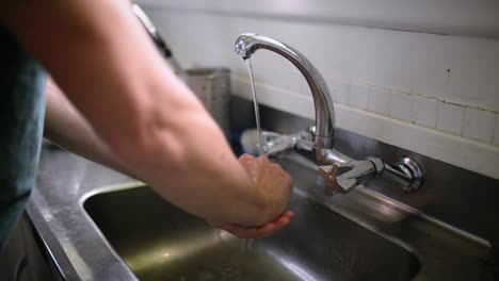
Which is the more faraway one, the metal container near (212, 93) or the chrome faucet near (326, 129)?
The metal container.
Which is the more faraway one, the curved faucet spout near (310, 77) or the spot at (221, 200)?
The curved faucet spout near (310, 77).
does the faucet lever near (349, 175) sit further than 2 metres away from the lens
No.
